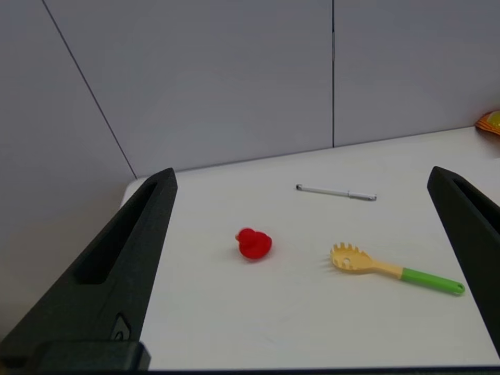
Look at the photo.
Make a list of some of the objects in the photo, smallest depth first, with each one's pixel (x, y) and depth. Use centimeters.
1. yellow green pasta spoon: [348, 258], 47.0 cm
2. red rubber duck: [253, 245], 49.1 cm

